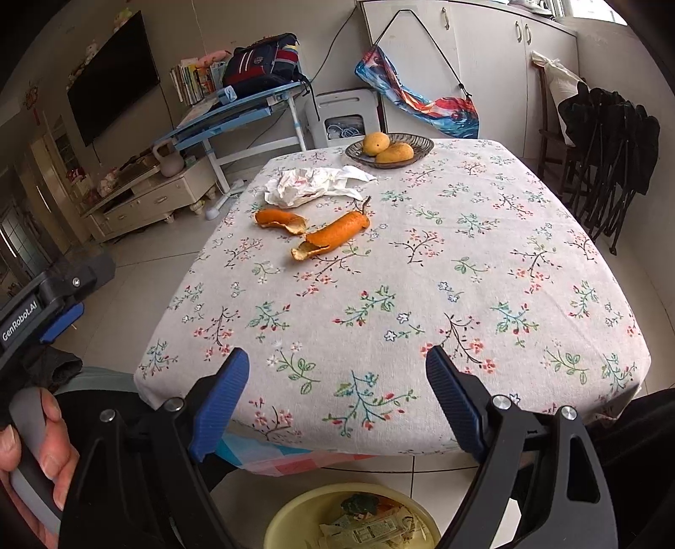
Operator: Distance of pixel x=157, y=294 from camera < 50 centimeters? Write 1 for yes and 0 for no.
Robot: 0
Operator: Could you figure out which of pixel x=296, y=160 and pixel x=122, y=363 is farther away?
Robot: pixel x=122, y=363
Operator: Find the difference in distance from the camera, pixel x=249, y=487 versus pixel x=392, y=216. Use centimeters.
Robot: 15.4
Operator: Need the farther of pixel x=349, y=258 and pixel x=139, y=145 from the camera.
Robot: pixel x=139, y=145
